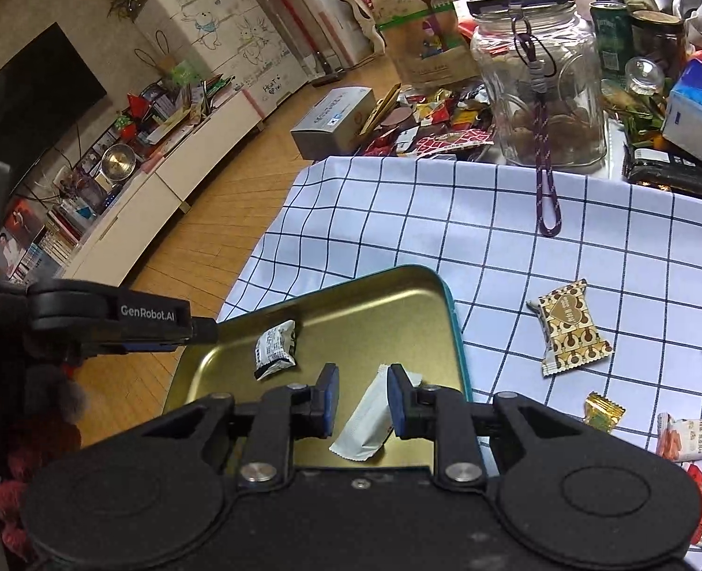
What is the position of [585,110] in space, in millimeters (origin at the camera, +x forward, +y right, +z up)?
(239, 213, 163)

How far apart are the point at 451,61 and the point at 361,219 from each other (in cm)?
32.9

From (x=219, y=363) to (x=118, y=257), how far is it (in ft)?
4.877

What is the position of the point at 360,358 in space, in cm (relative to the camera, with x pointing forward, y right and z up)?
(30.1, 0.8, -6.3)

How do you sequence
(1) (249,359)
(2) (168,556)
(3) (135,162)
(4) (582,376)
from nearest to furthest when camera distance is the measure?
1. (2) (168,556)
2. (4) (582,376)
3. (1) (249,359)
4. (3) (135,162)

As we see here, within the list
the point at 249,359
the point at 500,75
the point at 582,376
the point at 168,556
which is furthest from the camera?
the point at 249,359

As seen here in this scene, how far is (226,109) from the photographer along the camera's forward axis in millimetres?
1743

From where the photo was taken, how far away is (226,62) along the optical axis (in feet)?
5.896

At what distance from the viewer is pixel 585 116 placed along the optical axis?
0.815ft

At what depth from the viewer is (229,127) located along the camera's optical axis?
1786mm

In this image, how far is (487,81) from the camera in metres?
0.278

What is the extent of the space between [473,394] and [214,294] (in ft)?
3.274

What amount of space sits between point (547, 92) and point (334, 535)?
0.297m

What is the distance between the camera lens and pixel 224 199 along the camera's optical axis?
5.048 feet

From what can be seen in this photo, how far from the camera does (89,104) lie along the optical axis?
149.1 cm

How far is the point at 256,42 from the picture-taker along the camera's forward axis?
1907mm

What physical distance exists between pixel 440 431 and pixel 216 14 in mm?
2534

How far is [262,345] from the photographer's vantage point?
33.2cm

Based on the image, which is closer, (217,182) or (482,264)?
(482,264)

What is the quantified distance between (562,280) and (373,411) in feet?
0.598

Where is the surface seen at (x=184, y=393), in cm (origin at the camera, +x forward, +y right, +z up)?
(35.7, -19.3, -12.4)

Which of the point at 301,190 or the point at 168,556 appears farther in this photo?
the point at 301,190

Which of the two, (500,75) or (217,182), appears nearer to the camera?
(500,75)
